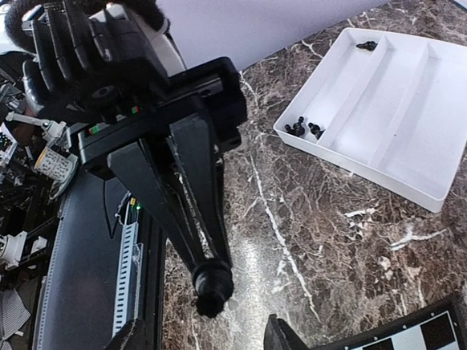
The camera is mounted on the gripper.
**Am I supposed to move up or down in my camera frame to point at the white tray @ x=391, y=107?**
up

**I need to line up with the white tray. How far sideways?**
right 270 mm

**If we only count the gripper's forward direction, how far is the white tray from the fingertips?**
284 mm

